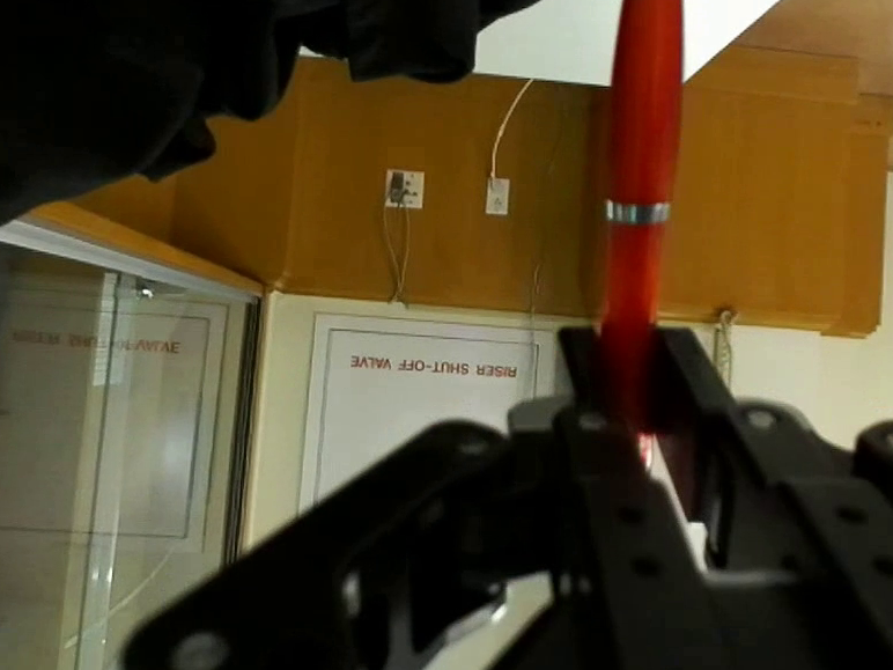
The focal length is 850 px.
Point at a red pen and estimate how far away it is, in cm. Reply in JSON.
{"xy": [649, 35], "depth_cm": 14.5}
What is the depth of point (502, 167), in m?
2.812
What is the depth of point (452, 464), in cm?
11.3
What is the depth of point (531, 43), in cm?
52.7
